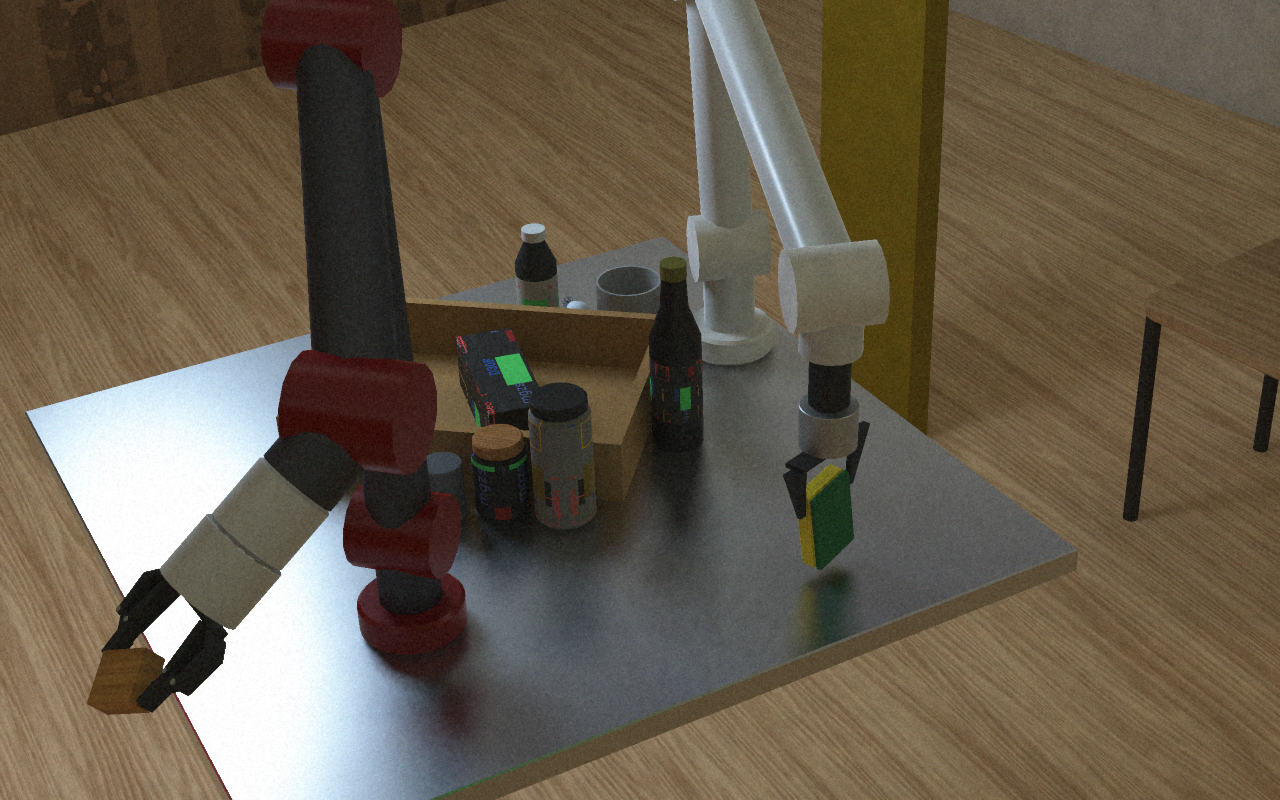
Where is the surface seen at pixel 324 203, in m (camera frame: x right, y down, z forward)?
(-0.245, -0.153, 1.472)

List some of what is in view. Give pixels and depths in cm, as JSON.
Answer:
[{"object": "jar", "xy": [500, 472], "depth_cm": 204.6}]

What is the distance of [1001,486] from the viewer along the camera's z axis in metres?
3.673

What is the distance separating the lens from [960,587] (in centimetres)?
195.4

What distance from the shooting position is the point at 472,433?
2.105 metres

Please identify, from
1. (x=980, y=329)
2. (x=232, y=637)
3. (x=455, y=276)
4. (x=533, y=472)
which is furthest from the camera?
(x=455, y=276)

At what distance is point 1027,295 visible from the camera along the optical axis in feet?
14.233

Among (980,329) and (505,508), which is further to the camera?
(980,329)

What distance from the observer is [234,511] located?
4.510 ft

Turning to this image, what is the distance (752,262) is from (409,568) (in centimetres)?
67.1

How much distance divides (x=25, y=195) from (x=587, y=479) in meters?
3.413

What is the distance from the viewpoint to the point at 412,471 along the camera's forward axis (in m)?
1.404

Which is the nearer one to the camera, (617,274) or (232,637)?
(232,637)

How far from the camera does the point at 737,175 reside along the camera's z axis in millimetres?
2281

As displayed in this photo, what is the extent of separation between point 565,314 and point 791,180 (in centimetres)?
51.5

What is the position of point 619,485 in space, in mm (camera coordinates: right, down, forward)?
(-23, 95, 2100)

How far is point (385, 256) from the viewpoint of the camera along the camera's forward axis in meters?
1.466

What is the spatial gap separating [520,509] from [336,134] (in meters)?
0.674
